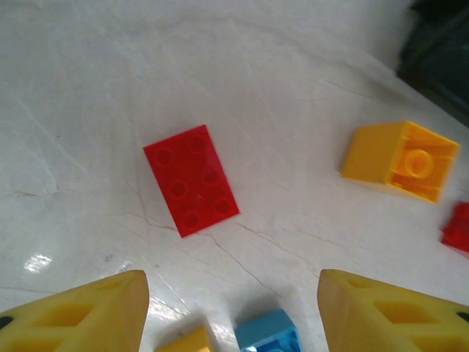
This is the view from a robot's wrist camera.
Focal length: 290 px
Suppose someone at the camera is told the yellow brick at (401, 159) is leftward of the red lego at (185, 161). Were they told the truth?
No
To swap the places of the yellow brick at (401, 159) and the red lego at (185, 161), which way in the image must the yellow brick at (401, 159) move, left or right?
Left
